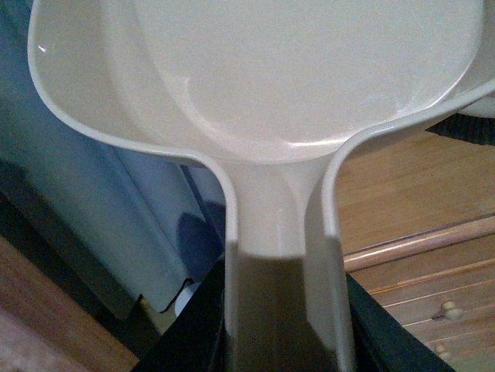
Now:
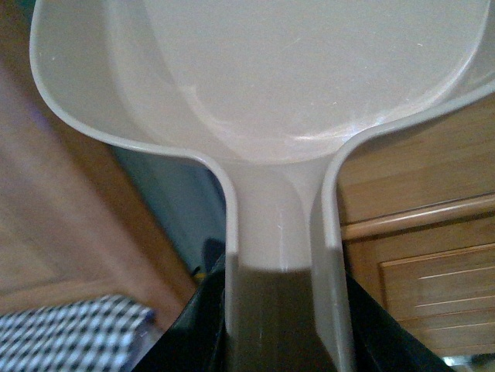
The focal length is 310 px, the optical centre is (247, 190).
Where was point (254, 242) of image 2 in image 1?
moved
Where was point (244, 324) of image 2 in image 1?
on the gripper
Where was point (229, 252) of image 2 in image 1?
on the gripper
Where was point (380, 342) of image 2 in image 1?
on the gripper
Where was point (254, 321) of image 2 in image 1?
on the gripper
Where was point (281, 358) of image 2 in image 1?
on the gripper
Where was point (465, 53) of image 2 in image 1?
out of view
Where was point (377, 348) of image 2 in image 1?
on the gripper
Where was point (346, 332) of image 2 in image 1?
on the gripper
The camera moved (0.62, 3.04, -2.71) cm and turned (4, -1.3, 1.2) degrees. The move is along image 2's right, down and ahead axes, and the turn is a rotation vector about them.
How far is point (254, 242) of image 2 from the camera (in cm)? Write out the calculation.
Same point in image 1: it moved, so can't triangulate
Depth ≈ 8.3 cm
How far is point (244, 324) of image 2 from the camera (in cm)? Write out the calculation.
Same point in image 1: it moves with the camera, so can't triangulate
Depth ≈ 7.1 cm
